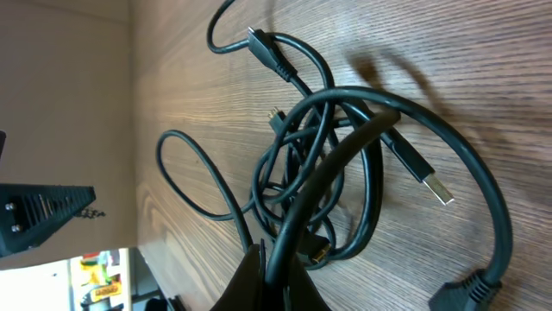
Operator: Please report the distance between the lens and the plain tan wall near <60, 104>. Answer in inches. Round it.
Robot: 28 inches
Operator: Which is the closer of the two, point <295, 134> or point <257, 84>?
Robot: point <295, 134>
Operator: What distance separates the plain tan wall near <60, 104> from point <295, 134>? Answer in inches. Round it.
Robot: 31 inches
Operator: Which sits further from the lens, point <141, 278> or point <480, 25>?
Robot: point <141, 278>
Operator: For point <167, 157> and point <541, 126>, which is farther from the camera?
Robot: point <167, 157>
